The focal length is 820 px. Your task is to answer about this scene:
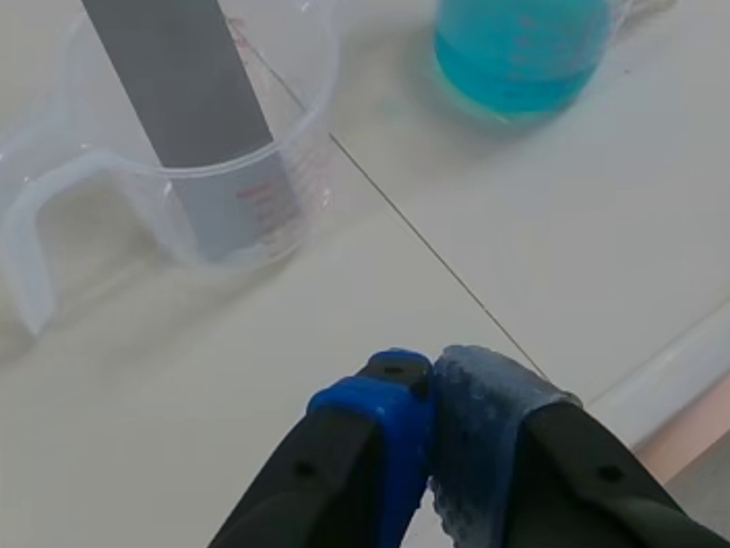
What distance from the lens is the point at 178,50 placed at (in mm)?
295

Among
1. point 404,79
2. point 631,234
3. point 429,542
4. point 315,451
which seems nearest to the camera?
point 315,451

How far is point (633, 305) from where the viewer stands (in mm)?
326

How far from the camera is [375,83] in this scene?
37.8 centimetres

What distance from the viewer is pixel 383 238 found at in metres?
0.337

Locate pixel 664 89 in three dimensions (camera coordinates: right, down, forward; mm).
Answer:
(137, -84, 382)

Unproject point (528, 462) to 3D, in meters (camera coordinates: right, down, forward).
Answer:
(0.021, 0.024, 0.102)

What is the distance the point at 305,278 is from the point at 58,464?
11.6cm

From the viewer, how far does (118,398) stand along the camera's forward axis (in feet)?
0.980

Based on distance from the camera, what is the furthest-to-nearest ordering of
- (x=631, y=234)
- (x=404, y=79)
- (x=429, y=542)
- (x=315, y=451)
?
(x=404, y=79) → (x=631, y=234) → (x=429, y=542) → (x=315, y=451)

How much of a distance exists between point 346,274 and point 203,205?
6.6 centimetres

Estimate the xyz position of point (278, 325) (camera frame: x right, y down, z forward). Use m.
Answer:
(-0.034, 0.020, 0.316)

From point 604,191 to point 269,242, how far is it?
144 mm

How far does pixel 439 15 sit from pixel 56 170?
0.179 meters

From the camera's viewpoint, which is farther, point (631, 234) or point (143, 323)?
point (631, 234)

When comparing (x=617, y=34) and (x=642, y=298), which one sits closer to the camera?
(x=642, y=298)

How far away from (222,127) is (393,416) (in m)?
0.224

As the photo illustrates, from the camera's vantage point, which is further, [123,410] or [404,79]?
[404,79]

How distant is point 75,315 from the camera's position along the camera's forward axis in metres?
0.316

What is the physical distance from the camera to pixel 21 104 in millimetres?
366

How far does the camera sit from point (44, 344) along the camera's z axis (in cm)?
30.9

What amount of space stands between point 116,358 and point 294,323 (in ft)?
0.226

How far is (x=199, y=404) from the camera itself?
11.77 inches
